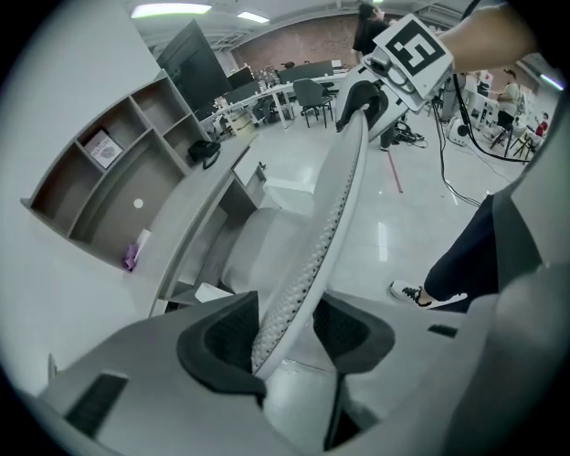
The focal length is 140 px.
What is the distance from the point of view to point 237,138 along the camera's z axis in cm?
73.2

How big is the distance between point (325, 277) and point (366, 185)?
52.60 inches

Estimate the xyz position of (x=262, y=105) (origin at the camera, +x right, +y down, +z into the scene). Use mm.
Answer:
(-480, -2668, 2370)

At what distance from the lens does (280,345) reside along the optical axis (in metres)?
0.061

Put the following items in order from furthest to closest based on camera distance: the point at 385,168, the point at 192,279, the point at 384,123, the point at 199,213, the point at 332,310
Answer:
the point at 385,168 → the point at 192,279 → the point at 199,213 → the point at 384,123 → the point at 332,310

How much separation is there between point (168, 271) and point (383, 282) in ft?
3.537

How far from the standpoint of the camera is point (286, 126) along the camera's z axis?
2.239m

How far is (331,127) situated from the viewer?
72.51 inches

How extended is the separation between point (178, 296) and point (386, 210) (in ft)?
4.624

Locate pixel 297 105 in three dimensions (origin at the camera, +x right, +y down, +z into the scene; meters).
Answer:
(0.319, -3.083, 2.759)

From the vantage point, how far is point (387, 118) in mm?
139

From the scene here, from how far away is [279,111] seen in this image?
2002 millimetres

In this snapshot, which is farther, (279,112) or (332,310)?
(279,112)

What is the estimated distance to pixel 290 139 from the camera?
1948 millimetres

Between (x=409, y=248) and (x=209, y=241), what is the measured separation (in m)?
1.418

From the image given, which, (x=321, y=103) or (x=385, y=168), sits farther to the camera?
(x=321, y=103)

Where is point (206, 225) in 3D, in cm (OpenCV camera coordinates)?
(-55.6, -1.8, 90.0)

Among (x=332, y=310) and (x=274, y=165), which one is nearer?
(x=332, y=310)

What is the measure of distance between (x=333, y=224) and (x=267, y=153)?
213.6 cm

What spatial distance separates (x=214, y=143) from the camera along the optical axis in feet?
2.368

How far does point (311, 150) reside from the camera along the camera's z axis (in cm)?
163.6

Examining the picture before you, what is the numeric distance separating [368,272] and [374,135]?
33.42 inches

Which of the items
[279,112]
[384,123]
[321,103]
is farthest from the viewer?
[279,112]
